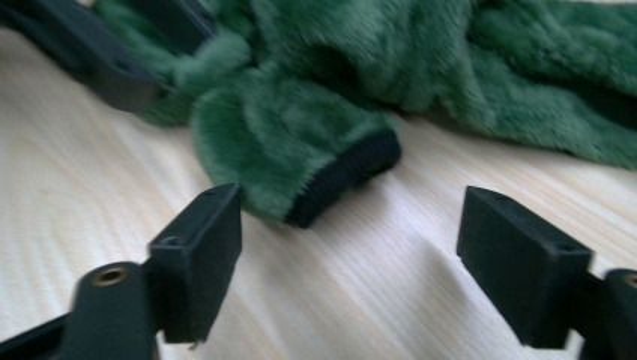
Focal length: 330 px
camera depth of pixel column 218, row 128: 12.3 cm.
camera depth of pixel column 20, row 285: 11.6 cm.
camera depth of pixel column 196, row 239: 6.4 cm.
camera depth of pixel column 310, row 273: 11.4 cm.
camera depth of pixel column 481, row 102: 12.8 cm.
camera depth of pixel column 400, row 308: 10.7 cm.
